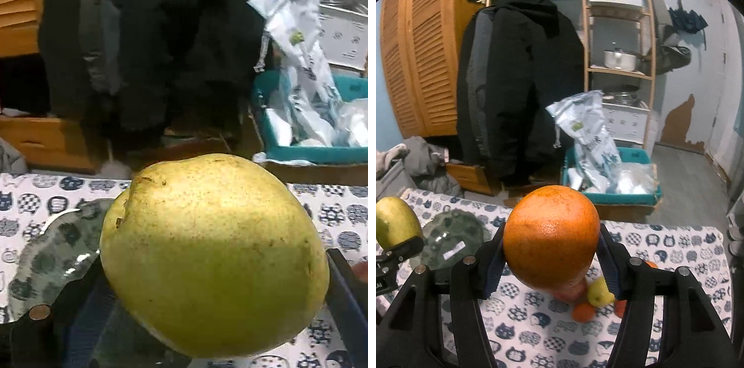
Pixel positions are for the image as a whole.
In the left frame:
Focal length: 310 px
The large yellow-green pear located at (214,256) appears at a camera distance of 7.5 cm.
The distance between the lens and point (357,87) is 70.6 cm.
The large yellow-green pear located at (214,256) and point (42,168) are 101.0 cm apart.
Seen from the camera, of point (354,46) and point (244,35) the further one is point (354,46).
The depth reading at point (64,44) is 54.8 cm.
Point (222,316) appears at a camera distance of 7.7 cm.
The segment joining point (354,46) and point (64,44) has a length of 71.9 cm.
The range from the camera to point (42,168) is 95.7 cm.
